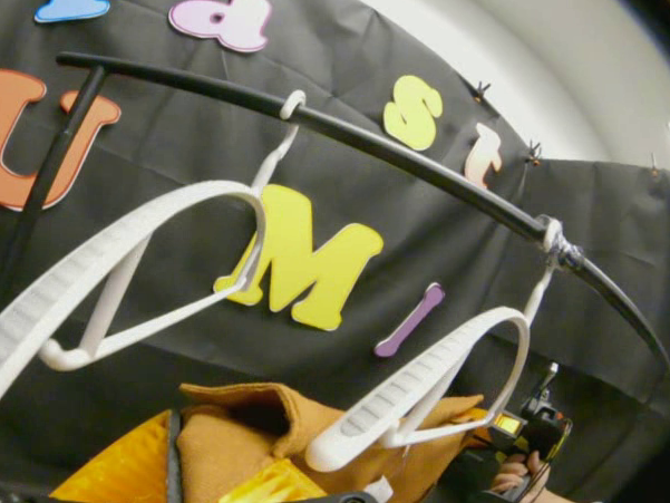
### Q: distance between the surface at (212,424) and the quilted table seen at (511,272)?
I don't see any quilted table in this image.

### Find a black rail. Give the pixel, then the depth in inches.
(370,148), 8.6 inches

